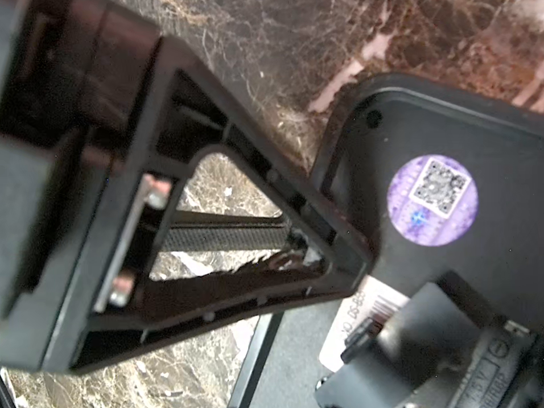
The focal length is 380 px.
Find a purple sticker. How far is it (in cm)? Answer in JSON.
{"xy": [432, 200], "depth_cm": 10.5}
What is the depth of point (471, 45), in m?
0.130
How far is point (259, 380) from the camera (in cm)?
13.5
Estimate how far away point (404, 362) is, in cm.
11.1
